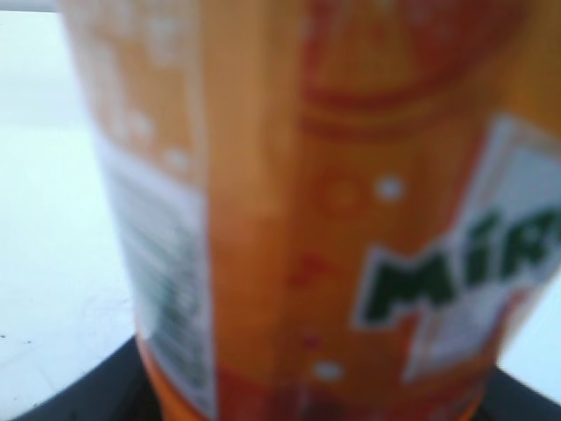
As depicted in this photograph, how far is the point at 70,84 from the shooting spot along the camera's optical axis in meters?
0.355

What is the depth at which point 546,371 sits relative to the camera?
0.174m

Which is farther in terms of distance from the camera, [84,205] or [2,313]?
[84,205]

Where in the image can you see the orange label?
[289,220]

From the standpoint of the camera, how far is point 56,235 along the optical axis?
0.710ft

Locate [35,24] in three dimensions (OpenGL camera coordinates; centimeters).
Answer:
(-26.4, 18.5, -46.9)

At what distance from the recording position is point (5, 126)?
29.7 centimetres

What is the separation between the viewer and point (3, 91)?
0.339 metres

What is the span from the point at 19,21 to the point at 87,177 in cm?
32.8

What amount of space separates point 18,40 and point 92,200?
0.288 metres

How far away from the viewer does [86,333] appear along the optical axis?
0.173 metres

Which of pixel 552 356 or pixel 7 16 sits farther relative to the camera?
pixel 7 16

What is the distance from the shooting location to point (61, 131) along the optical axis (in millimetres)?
296

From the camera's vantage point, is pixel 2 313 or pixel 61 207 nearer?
pixel 2 313

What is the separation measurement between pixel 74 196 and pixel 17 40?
0.279 metres

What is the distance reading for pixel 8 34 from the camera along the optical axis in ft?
1.436

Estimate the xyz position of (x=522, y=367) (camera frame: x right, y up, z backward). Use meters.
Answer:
(0.098, -0.069, -0.175)
